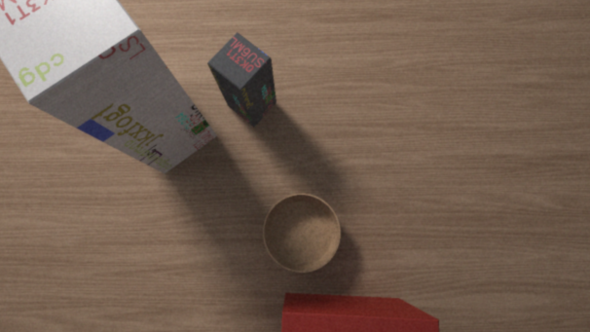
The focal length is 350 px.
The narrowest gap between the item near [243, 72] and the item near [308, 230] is 73 mm.
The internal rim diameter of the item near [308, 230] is 59 mm.
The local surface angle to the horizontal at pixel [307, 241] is 0°.
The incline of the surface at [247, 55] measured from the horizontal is 0°.
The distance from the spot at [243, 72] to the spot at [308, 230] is 140 mm.
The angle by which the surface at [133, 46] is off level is 90°.
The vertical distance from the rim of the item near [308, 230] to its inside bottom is 18 mm.
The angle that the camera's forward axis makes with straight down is 12°.
